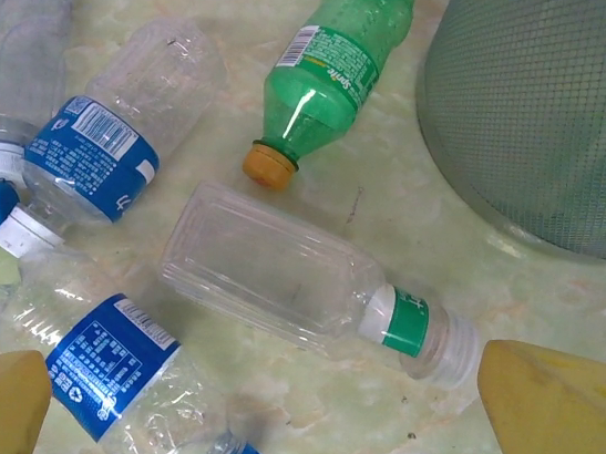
Q1. Which way do you tap the green bottle at pixel [321, 81], left or right in this view, to close the gap between it and the blue-labelled bottle at pixel [102, 148]? Answer in JSON.
A1. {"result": "left"}

Q2. Pushing the blue-labelled bottle at pixel [102, 148] from its left side in the image, would it travel toward the middle or the edge of the photo? Answer in JSON.
A2. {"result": "the middle"}

